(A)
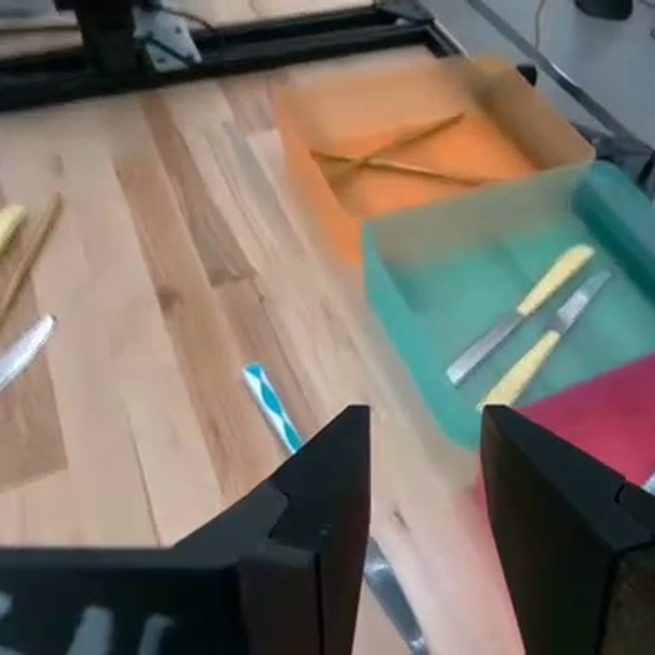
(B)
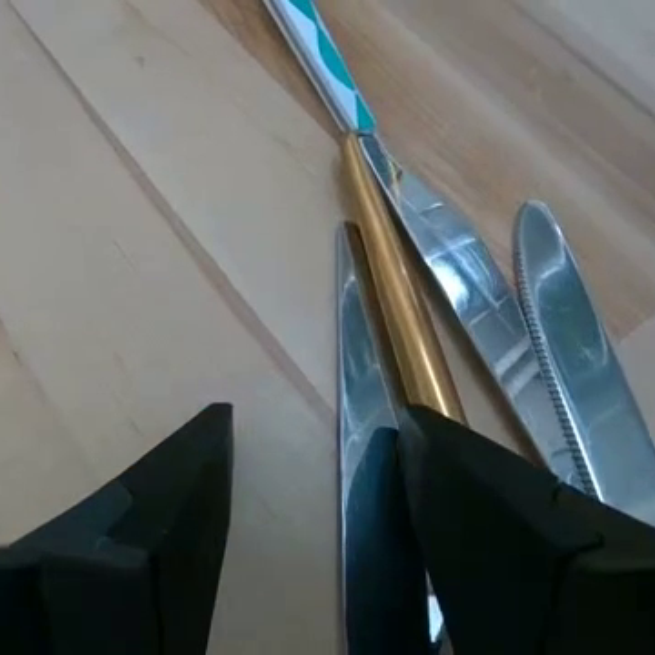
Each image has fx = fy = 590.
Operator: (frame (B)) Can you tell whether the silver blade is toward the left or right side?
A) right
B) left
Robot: A) right
